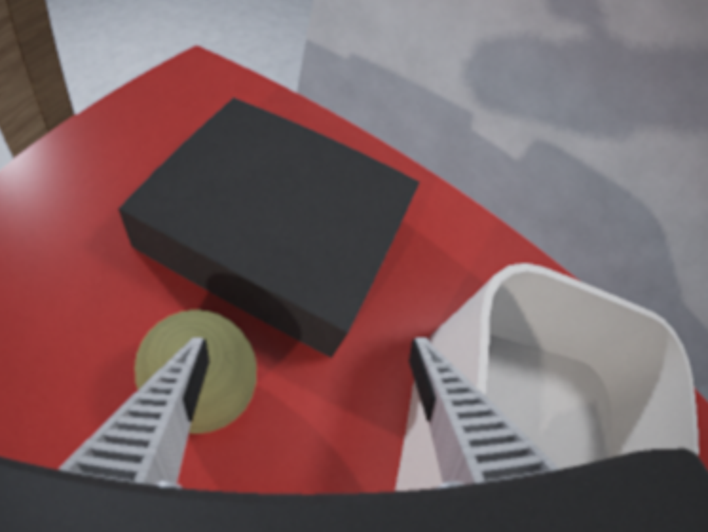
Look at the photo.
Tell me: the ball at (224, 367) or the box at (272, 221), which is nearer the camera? The ball
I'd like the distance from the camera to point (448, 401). 8.3 centimeters
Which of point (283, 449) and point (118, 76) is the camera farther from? Point (118, 76)
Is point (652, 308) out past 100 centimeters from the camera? No
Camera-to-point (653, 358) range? 26.1 centimeters
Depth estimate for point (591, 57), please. 43.1 centimeters
